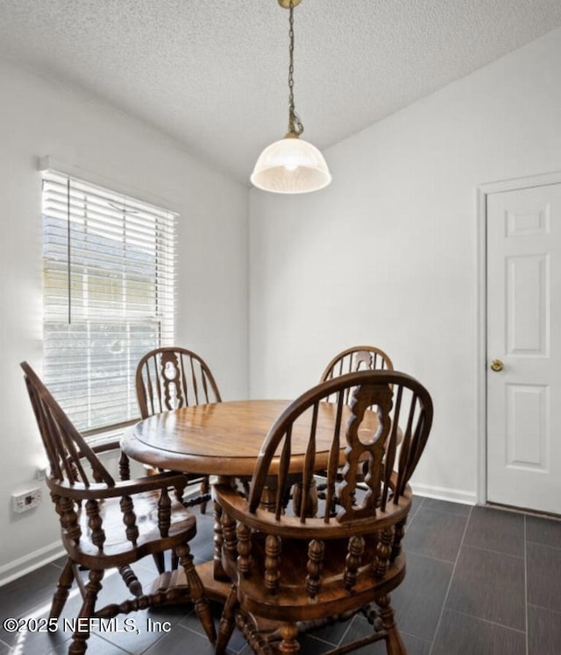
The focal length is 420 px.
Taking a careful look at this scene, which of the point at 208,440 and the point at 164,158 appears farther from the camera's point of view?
the point at 164,158

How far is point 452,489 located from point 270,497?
6.06ft

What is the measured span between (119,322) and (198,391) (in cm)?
84

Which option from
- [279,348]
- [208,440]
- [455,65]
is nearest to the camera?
[208,440]

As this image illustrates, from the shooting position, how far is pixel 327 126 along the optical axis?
3.04 metres

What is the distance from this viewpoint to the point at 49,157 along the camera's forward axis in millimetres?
2053

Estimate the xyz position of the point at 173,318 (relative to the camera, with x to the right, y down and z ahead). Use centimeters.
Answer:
(-73, -6, 287)

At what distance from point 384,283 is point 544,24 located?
174 centimetres

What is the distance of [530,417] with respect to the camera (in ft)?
8.52

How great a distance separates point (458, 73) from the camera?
2.73 m

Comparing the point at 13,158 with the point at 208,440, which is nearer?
the point at 208,440

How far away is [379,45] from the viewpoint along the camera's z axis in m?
2.35

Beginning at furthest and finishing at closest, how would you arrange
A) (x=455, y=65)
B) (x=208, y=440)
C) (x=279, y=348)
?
1. (x=279, y=348)
2. (x=455, y=65)
3. (x=208, y=440)

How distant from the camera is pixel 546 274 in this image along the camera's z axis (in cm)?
254

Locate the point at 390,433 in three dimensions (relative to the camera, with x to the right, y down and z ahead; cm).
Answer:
(29, 28, 109)

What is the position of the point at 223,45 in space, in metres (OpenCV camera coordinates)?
(-0.30, -1.46, 2.18)

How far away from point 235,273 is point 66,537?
2.46 meters

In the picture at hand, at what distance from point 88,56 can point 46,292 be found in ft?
3.84

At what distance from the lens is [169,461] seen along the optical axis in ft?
4.30

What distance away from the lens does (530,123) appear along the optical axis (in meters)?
2.57

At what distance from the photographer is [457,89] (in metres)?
2.79

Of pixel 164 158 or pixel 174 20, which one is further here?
pixel 164 158

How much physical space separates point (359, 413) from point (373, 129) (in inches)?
108
